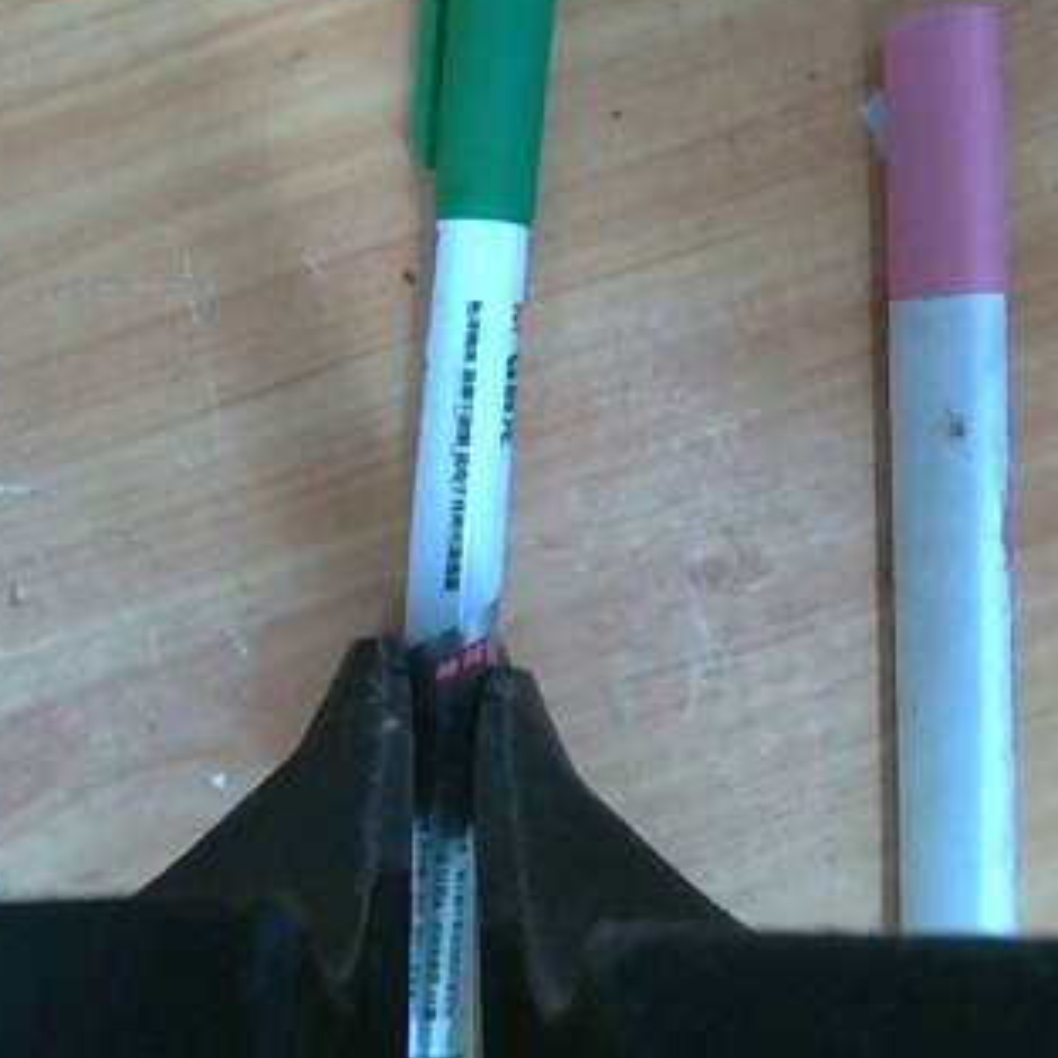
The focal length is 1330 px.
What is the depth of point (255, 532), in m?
0.15
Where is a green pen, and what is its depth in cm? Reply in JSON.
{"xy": [478, 430], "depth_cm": 13.8}
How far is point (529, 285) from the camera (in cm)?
14.8
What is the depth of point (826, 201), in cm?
14.9
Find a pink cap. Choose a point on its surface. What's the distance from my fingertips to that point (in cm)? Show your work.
Where the fingertips would meet: at (450, 693), depth ~ 14.9 cm
Pink cap: at (944, 150), depth ~ 14.0 cm
Ahead = object depth - fingertip depth = 14.0 - 14.9 = -0.9 cm
Right of the fingertips ~ 5.3 cm
Down from the fingertips ~ -5.9 cm
Total distance = sqrt(ahead**2 + right**2 + down**2) = sqrt((-0.9)**2 + 5.3**2 + (-5.9)**2) = 8.0 cm
